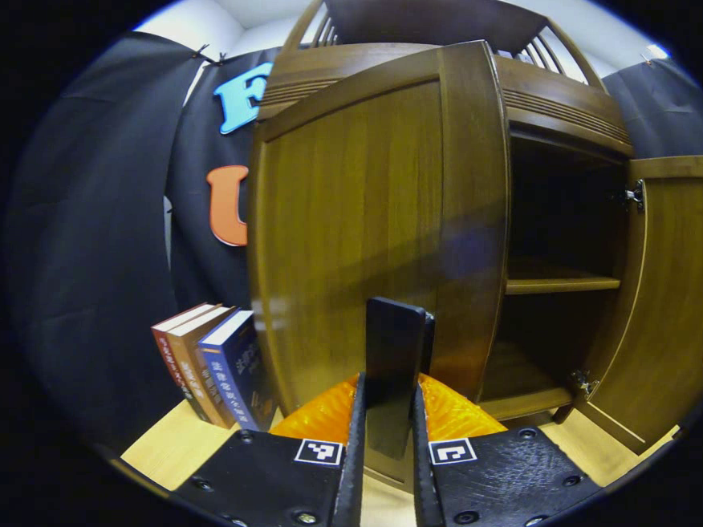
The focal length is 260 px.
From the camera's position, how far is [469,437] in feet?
0.198

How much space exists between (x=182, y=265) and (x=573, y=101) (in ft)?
3.877

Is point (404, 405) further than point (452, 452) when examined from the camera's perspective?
Yes

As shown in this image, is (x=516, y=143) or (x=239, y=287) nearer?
(x=516, y=143)

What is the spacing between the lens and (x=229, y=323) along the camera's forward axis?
0.417m

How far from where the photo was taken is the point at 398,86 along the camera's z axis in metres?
0.127

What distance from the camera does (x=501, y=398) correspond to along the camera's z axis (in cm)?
36.8

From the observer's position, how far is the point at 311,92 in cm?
25.1

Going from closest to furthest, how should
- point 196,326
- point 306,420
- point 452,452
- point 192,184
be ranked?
1. point 452,452
2. point 306,420
3. point 196,326
4. point 192,184

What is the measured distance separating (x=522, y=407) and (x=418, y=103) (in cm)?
53.4

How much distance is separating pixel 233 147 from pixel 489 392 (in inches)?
43.04

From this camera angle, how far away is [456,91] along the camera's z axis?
0.106 meters

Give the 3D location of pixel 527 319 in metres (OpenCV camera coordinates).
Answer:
(0.473, 0.179, 0.564)

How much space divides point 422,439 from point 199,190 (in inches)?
38.37

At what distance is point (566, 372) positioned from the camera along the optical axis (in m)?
0.346

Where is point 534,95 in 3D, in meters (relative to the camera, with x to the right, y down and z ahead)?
(0.236, -0.268, 0.208)

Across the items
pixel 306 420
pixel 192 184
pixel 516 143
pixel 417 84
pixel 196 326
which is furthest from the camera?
pixel 192 184

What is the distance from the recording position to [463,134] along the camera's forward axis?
112 mm

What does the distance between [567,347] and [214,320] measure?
0.703m

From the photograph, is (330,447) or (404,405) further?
(404,405)

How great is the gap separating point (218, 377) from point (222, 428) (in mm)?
237

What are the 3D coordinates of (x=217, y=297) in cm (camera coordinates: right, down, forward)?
(-50.4, 14.3, 86.1)

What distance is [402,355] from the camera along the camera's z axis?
4.24 inches
